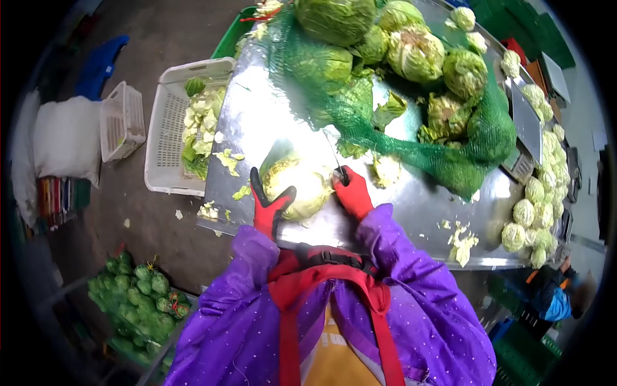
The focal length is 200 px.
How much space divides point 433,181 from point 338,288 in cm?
43.7

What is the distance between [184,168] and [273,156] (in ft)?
2.455

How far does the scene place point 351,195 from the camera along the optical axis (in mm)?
423

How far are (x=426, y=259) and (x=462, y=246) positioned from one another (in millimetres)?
351

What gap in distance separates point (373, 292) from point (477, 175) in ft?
1.240

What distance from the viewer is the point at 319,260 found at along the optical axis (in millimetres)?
379

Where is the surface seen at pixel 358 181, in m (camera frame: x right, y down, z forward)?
(0.109, -0.029, 0.437)

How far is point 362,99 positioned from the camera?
0.465 metres

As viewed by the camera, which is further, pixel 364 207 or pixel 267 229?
pixel 364 207

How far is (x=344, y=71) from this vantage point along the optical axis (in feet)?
1.193

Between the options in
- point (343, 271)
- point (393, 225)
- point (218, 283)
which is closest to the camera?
point (343, 271)

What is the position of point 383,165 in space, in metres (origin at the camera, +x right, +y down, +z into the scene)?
(0.183, -0.074, 0.474)

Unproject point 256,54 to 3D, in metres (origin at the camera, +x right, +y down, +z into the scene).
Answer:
(-0.153, -0.395, 0.440)

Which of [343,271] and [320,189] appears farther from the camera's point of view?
[320,189]

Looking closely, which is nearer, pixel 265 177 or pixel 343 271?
pixel 343 271

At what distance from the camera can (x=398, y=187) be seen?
49.5 centimetres

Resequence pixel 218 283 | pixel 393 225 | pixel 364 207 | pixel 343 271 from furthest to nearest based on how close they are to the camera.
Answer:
pixel 364 207 → pixel 393 225 → pixel 218 283 → pixel 343 271

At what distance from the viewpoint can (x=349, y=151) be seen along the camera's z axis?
48.6 centimetres

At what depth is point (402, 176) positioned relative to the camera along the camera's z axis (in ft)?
1.607

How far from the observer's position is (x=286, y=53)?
0.347m

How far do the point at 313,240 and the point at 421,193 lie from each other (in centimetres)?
33.0

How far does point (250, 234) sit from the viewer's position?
0.347 metres

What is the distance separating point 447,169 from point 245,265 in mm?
497
